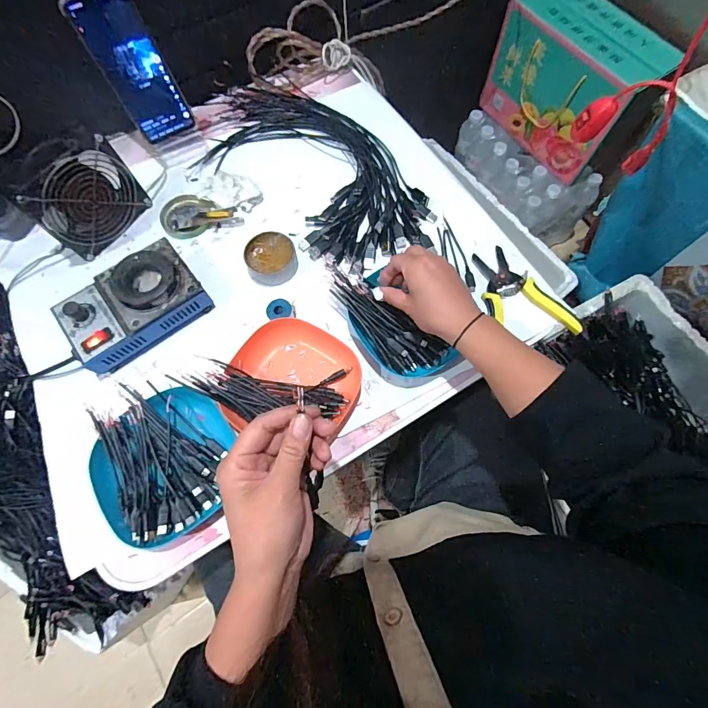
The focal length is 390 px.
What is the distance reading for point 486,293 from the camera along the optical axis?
476 millimetres

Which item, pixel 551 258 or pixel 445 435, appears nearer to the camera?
pixel 445 435

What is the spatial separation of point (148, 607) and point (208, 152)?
0.751m

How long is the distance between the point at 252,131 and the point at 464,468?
0.584 meters

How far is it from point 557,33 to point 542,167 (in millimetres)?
257

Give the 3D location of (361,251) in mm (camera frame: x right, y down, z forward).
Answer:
(10, -133, 500)

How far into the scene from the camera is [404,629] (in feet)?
0.837

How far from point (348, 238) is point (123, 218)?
0.979 ft

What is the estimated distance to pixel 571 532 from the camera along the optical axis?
329 mm

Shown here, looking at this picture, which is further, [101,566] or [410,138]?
[410,138]

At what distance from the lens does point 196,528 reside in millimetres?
395

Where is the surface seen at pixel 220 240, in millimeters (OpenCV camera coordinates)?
(-179, -153, 527)

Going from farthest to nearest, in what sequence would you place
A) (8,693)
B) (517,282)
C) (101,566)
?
(8,693) → (517,282) → (101,566)

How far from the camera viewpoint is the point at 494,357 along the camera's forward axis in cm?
37.0

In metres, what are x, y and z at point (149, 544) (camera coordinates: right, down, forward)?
(-0.193, 0.180, 0.379)

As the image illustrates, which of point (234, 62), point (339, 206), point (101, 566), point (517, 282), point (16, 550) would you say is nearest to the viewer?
point (101, 566)

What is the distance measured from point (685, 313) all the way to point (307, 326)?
74.6 cm

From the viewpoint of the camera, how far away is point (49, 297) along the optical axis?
20.17 inches

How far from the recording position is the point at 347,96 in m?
0.598

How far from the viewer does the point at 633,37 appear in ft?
2.275

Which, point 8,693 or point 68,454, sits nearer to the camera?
point 68,454

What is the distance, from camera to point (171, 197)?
1.803 ft

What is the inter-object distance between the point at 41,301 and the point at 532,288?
0.620 meters
